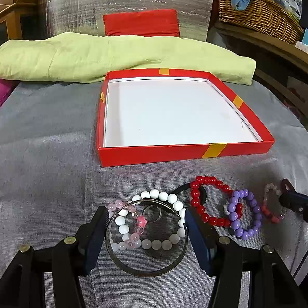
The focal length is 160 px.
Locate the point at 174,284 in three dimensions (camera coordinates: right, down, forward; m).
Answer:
(0.021, 0.117, 0.108)

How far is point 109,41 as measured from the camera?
387mm

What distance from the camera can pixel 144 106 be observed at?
272 mm

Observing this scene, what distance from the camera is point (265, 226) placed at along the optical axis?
0.474ft

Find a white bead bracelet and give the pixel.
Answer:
(166, 244)

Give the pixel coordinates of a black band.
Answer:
(180, 188)

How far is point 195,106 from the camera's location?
0.287 metres

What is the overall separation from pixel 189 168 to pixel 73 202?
0.462 feet

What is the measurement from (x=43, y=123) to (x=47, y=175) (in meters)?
0.131

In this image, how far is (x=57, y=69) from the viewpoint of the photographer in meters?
0.304

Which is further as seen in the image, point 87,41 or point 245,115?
point 87,41

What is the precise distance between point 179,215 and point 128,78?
1.096 feet

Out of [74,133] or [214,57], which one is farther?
[214,57]

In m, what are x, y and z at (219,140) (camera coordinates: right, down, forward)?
(0.100, -0.022, 0.231)

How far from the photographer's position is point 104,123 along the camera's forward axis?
0.225 metres

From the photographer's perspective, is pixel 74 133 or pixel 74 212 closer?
pixel 74 212

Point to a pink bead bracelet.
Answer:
(130, 219)

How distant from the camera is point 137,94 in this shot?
30.4 cm

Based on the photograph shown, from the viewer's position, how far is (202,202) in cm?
15.7

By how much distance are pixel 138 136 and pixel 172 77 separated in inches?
9.45

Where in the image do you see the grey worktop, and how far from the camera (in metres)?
(27, 172), 0.171 metres
